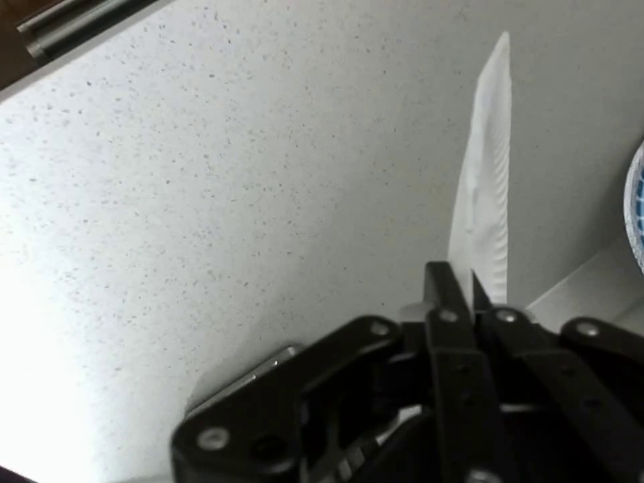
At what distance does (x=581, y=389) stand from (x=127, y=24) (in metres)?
0.399

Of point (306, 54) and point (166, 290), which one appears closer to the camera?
point (306, 54)

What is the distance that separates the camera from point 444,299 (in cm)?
13.7

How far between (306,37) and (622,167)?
53.1 cm

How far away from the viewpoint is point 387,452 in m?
0.085

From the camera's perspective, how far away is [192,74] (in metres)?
0.407

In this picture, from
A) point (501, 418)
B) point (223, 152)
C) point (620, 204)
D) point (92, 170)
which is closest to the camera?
point (501, 418)

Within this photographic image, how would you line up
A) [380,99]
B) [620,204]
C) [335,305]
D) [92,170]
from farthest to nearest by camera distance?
[620,204]
[335,305]
[380,99]
[92,170]

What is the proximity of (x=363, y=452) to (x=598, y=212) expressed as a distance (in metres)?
0.743

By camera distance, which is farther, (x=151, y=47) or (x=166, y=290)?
(x=166, y=290)

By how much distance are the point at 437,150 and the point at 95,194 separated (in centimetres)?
34.4

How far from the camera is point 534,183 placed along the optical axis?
636mm

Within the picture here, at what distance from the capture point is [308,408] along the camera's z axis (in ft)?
0.314

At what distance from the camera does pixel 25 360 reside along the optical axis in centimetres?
47.1

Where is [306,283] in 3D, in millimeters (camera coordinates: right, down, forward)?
(-17, 48, 559)

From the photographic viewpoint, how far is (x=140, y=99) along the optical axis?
0.401 metres

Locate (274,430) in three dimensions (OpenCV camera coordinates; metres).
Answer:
(-0.008, 0.034, 0.089)

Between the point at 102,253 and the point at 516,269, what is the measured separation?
1.798 feet

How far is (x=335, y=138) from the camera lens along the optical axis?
1.586ft

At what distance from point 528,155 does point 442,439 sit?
59.7 centimetres

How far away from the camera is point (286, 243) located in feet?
1.704

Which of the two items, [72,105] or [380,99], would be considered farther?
[380,99]

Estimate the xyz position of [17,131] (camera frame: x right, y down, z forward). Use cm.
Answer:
(-22.4, -8.1, 38.0)
